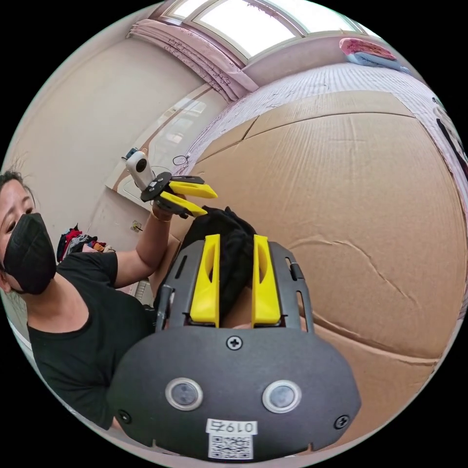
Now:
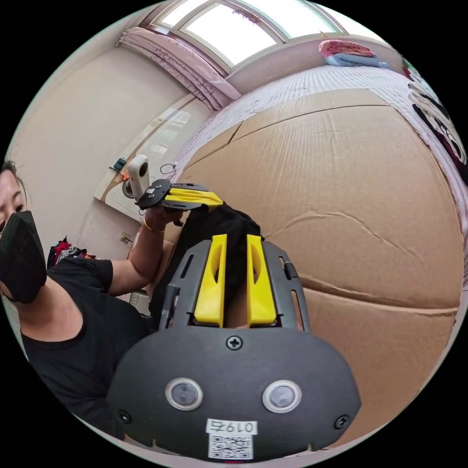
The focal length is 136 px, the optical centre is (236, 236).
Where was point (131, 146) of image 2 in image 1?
[144, 136]
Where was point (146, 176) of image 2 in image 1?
moved
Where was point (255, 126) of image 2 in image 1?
[270, 123]
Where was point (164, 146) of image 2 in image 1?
[178, 135]
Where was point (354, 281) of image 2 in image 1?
[346, 318]
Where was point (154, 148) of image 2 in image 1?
[169, 137]
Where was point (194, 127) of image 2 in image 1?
[209, 118]
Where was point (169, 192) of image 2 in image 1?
moved
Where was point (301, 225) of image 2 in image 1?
[305, 249]
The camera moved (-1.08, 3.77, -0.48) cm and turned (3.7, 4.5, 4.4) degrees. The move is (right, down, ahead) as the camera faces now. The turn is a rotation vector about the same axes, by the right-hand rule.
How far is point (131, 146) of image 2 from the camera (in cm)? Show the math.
Same point in image 1: (144, 136)
Lens distortion: too large to triangulate
Depth: about 104.3 cm
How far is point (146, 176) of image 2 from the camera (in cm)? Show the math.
Same point in image 1: it moved, so can't triangulate
Depth: about 21.9 cm
